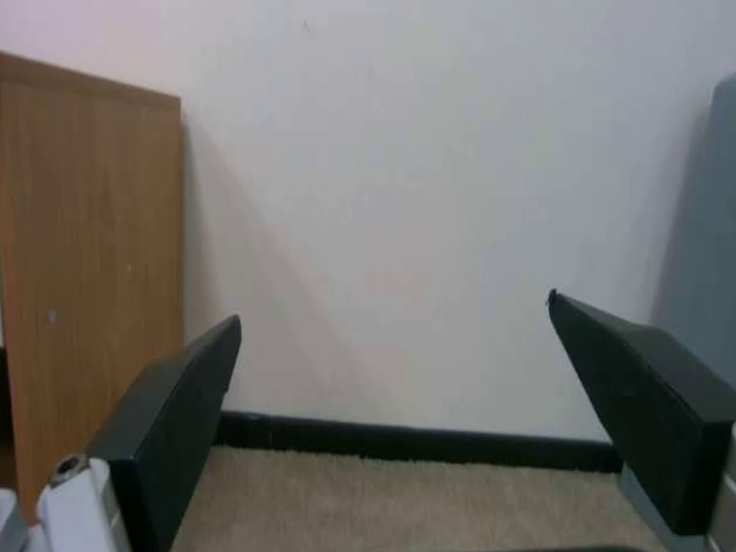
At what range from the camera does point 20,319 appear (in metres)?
0.289

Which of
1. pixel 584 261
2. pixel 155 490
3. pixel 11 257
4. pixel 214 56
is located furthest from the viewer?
pixel 584 261

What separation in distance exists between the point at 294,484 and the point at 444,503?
25.4cm

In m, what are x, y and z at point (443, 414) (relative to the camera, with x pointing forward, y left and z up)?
(0.717, -0.142, -0.195)

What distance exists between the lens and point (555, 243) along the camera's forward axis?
67.1 centimetres

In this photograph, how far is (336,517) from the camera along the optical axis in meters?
0.591

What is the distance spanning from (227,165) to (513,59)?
46.8 cm

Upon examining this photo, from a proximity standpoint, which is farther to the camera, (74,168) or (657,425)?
(74,168)

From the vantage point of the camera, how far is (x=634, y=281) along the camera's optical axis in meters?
0.701

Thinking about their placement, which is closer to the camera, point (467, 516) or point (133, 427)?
point (133, 427)

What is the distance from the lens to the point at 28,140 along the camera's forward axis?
0.280 meters

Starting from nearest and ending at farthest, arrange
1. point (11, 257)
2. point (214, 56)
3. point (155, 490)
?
point (155, 490) → point (11, 257) → point (214, 56)

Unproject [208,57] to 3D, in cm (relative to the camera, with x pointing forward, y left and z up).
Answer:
(56.2, 23.6, 24.4)

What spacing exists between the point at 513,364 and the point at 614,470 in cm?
28.2

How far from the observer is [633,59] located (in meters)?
0.621

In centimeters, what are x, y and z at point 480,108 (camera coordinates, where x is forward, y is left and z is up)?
(61.4, -18.1, 20.3)

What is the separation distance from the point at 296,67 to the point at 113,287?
0.343 meters

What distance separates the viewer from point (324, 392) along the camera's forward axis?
2.249ft

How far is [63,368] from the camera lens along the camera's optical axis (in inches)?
13.25

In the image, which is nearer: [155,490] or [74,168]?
[155,490]

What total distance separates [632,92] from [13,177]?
2.645ft

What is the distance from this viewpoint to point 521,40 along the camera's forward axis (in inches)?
23.59

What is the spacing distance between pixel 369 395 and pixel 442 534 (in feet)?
0.681
